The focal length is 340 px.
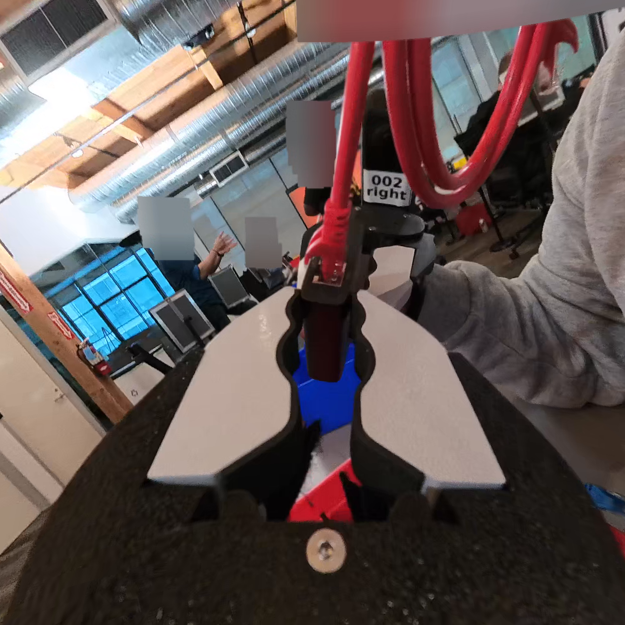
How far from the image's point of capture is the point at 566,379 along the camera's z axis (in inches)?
12.43

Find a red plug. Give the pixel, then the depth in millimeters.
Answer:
(330, 242), 117 millimeters

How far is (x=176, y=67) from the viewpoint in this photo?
403.2 centimetres

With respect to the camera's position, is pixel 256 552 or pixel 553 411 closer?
pixel 256 552

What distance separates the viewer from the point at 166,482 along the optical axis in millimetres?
63

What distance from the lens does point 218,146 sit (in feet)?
16.612

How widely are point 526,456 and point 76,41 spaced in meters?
2.911

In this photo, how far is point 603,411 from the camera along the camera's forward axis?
31.6cm

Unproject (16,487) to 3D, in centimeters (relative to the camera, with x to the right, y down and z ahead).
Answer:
(-301.8, 180.2, 352.4)

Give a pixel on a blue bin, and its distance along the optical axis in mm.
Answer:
(326, 402), 533 mm

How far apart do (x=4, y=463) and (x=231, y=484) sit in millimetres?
4870

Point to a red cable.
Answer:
[349,125]

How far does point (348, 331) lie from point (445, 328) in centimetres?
20.8

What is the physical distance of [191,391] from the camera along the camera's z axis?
8.2 cm

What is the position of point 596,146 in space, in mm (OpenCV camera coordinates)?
(209, -121, 240)

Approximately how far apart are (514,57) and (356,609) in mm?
155

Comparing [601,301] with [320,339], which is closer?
[320,339]

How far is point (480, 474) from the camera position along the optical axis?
0.062 m

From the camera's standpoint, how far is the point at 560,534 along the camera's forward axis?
0.053m

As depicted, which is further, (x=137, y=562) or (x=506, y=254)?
(x=506, y=254)
